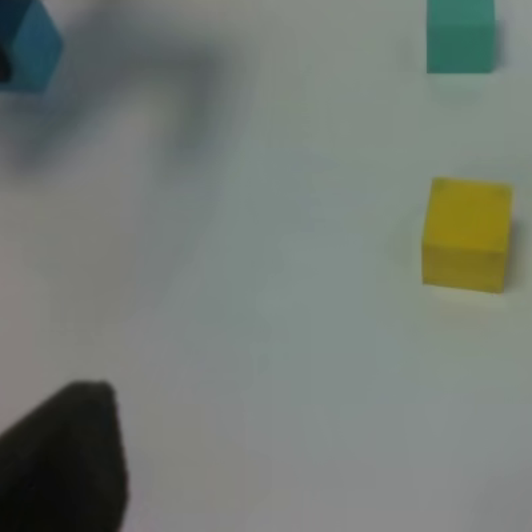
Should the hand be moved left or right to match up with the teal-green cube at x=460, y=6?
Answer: Right.
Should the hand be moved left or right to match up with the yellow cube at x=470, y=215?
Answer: Right.
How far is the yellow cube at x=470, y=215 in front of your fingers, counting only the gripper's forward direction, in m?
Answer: 0.249 metres.
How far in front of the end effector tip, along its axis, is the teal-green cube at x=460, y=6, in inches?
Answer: 14.9 inches.
